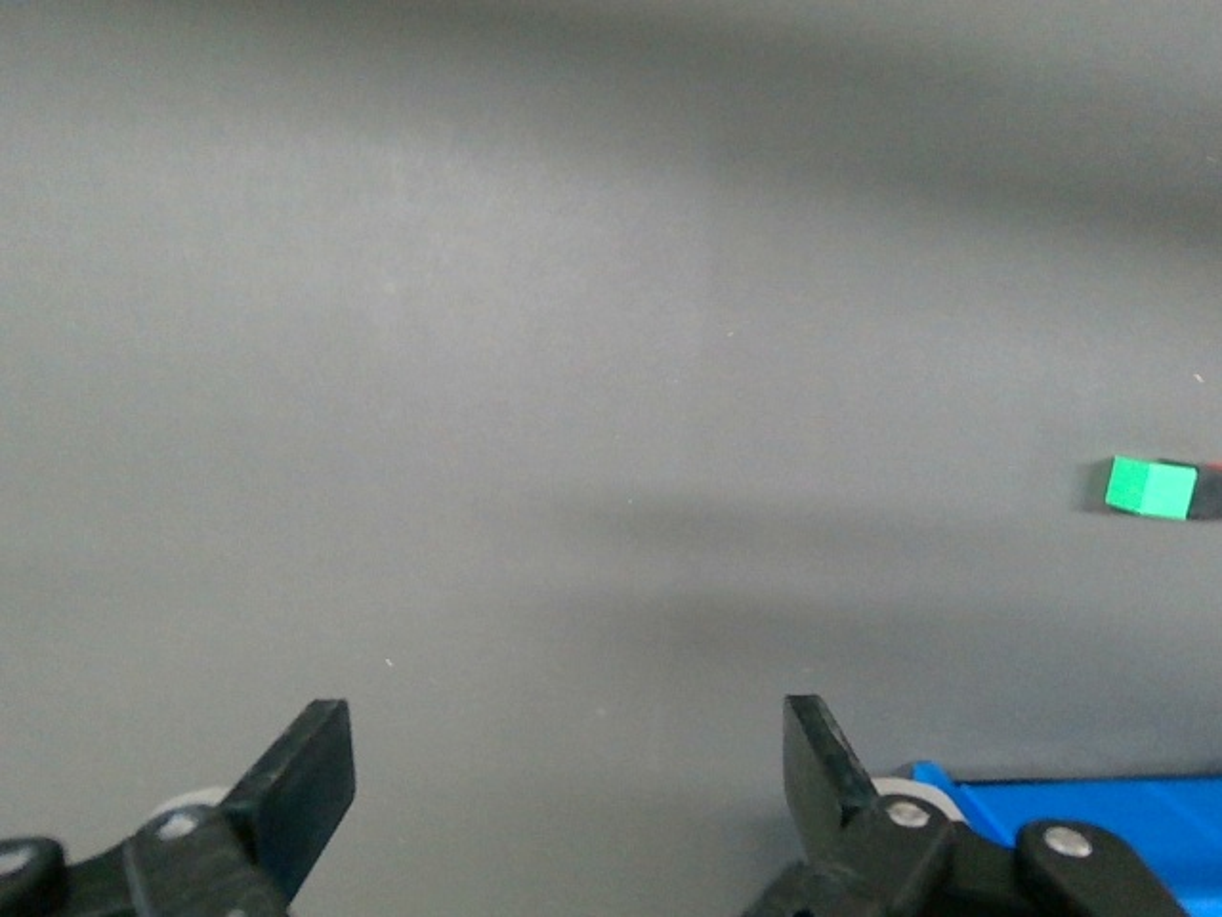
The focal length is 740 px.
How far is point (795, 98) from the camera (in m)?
0.489
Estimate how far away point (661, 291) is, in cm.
50.5
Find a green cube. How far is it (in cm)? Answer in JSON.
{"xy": [1148, 488], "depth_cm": 51.6}
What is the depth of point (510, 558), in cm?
53.0
